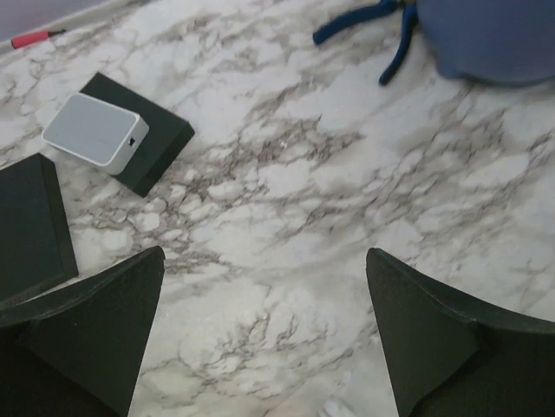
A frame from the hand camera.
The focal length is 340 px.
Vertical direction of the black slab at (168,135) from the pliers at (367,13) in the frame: down
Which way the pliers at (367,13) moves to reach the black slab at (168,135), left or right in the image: left.
